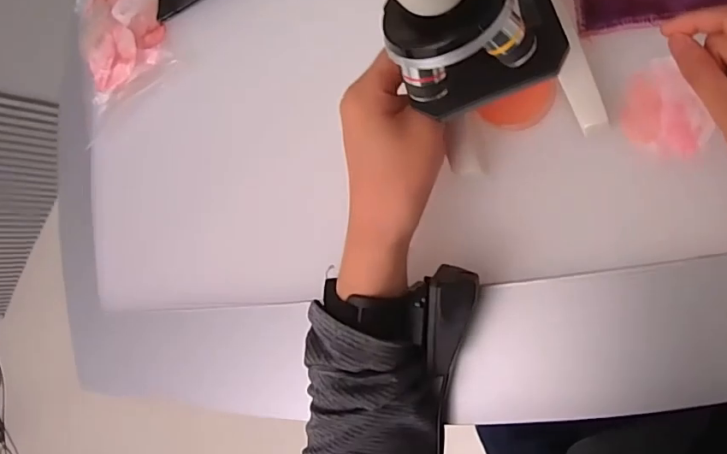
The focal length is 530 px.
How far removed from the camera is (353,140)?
11.65 inches

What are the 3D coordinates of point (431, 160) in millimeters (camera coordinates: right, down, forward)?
(38, -37, 293)

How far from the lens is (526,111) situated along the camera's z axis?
13.38 inches

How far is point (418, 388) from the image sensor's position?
326 mm

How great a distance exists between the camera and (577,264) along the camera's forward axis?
0.311 meters

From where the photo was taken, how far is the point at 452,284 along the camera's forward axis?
0.312m

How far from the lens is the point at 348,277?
1.028 ft

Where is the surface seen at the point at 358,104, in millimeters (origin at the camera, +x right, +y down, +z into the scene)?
(-4, -68, 290)

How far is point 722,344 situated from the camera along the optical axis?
36.6 cm

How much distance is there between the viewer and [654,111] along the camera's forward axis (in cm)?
29.5

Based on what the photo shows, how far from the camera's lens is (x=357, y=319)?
12.08 inches

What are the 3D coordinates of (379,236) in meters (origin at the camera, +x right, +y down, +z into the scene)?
(0.009, 0.005, 0.295)
